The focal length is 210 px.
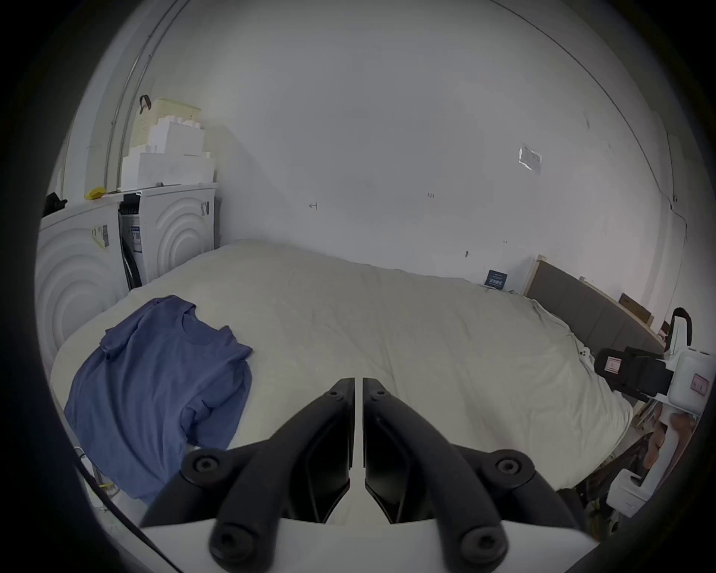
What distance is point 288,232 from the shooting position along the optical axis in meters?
1.19

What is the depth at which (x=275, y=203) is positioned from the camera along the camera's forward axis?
3.682ft

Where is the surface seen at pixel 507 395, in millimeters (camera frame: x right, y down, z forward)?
(395, 289, 422)

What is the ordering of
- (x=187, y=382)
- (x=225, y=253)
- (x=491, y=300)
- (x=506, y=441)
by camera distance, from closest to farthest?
(x=187, y=382), (x=506, y=441), (x=225, y=253), (x=491, y=300)

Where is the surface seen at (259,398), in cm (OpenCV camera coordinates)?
(-18.0, 20.4, 32.5)

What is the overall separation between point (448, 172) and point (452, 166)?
0.156 ft

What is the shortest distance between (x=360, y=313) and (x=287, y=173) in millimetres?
928

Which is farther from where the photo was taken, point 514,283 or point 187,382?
point 514,283

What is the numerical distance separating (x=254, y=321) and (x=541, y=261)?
1711 millimetres

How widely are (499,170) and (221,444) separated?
166.3cm

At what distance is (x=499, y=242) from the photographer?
1.19 metres

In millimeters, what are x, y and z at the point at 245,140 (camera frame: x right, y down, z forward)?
(-681, -887, 956)

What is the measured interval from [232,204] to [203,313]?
0.94 meters

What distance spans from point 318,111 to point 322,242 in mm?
784

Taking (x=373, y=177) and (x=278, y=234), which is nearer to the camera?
(x=373, y=177)

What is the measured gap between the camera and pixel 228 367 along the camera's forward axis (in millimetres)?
319

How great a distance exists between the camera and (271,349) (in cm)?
44.3

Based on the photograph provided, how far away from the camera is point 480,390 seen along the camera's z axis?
43.5cm

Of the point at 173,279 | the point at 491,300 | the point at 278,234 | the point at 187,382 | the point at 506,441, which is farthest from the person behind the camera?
the point at 278,234

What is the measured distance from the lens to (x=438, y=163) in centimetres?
101.8

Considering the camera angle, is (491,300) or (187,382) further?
(491,300)

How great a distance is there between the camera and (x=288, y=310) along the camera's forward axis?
59.1 cm

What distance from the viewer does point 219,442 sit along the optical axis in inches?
8.81
